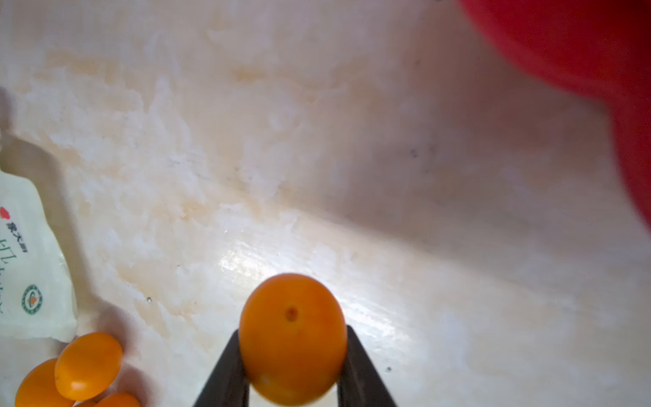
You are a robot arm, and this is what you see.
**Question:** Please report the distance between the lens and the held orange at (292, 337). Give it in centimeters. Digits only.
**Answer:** 7.6

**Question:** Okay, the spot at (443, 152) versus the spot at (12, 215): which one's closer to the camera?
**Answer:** spot at (443, 152)

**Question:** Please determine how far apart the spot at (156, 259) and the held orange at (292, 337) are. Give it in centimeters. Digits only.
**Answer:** 12.2

